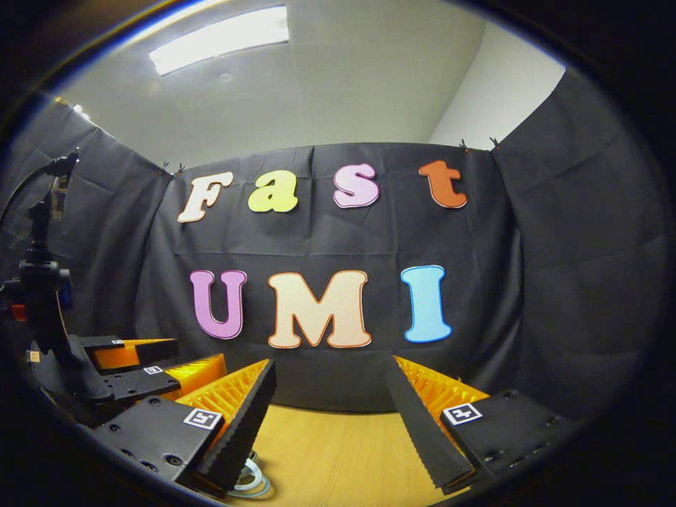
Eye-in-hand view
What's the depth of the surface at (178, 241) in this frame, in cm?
about 89.8 centimeters
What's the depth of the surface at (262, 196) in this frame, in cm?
about 95.9 centimeters
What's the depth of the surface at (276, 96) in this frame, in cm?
about 160.0 centimeters
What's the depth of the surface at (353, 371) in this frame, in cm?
about 69.7 centimeters
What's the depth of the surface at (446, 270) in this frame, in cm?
about 79.8 centimeters
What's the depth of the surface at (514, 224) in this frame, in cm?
about 84.0 centimeters
